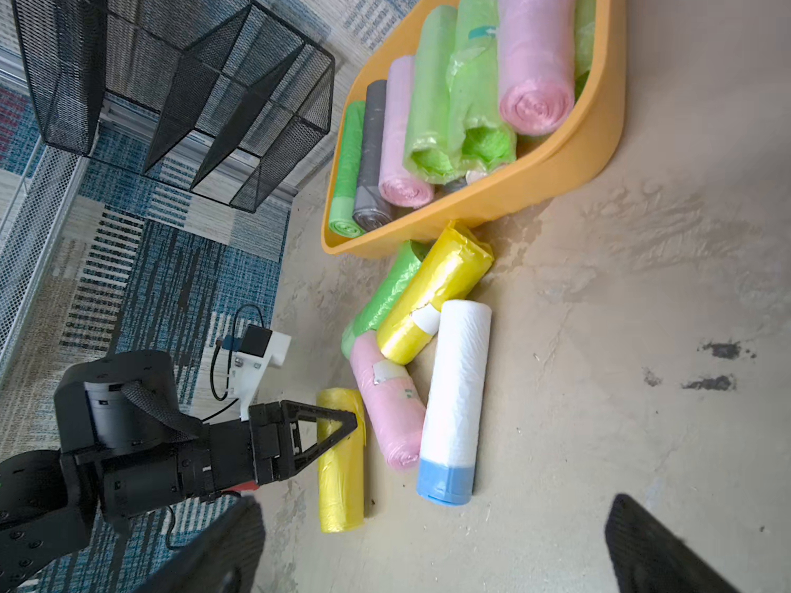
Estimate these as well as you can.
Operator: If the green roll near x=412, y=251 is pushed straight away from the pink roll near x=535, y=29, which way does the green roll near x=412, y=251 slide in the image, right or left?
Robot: Left
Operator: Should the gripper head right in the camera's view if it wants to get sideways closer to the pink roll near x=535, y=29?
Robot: Yes
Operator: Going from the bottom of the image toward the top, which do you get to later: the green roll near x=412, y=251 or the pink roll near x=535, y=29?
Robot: The pink roll
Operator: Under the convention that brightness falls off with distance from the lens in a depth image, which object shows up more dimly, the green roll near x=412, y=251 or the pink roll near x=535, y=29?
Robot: The green roll
